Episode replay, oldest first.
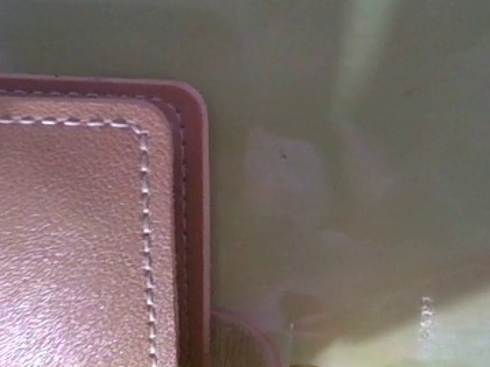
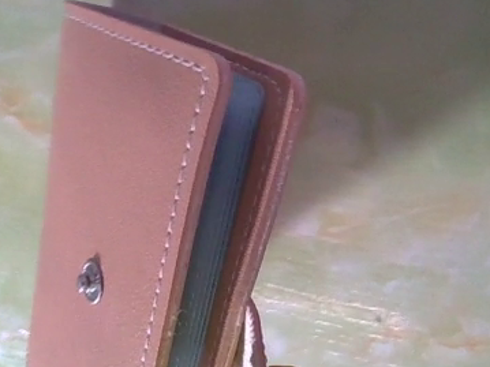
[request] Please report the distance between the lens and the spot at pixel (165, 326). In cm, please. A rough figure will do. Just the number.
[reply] 9
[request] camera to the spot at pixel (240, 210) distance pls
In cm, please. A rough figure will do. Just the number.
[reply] 9
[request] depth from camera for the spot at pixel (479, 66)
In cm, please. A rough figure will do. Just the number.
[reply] 13
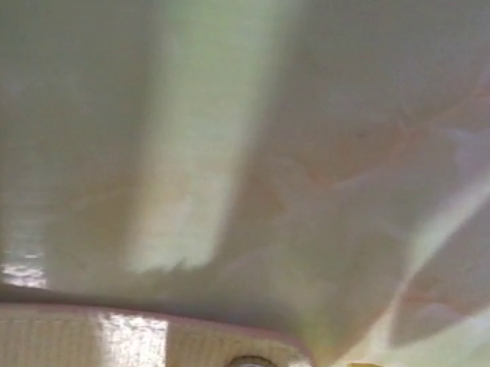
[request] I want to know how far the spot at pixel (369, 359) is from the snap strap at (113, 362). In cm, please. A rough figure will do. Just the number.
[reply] 5
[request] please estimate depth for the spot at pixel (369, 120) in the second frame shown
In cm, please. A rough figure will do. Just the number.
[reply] 14
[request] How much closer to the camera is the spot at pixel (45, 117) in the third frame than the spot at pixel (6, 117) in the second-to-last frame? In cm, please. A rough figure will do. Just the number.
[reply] 8
